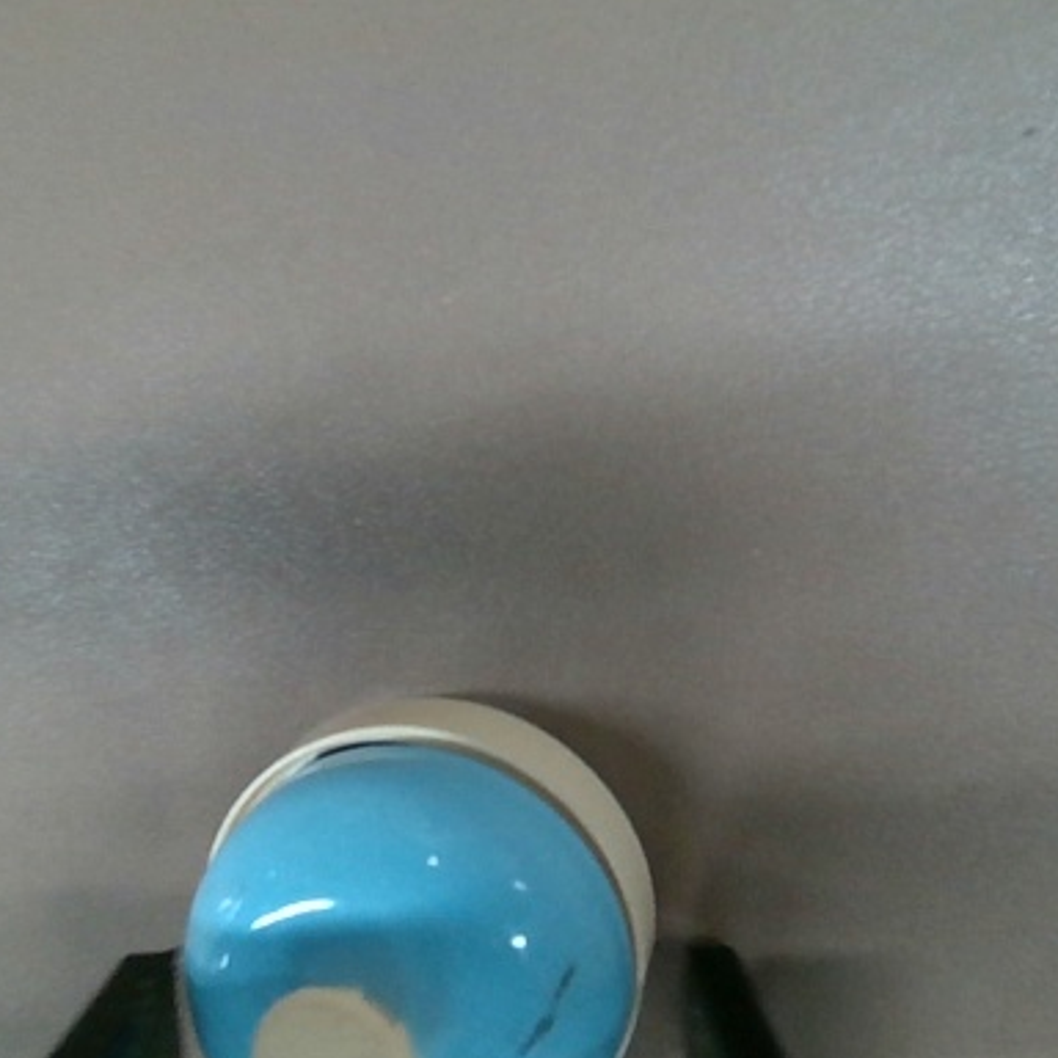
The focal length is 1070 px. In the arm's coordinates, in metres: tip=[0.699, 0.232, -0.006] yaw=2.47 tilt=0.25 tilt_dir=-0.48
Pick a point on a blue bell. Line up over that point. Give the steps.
Blue bell: at (425, 990)
Spot straight below the gripper: (429, 984)
Offset right in the image ≈ 0.011 m
Offset up in the image ≈ 0.022 m
Image right, in the arm's axes = (cos(yaw), sin(yaw)) = (cos(2.47), sin(2.47)) = (-0.783, 0.622)
Image up, in the arm's axes = (-sin(yaw), cos(yaw)) = (-0.622, -0.783)
Move = offset right × image right + offset up × image up = 0.011 × (-0.783, 0.622) + 0.022 × (-0.622, -0.783) = (-0.022, -0.010) m
Goal = tip + move = (0.699, 0.232) + (-0.022, -0.010) = (0.677, 0.222) m
Length of the move = √((-0.022)² + (-0.010)²) = 0.024 m
Already lined up (within 0.02 m)? 0.024 ≥ 0.02, so no
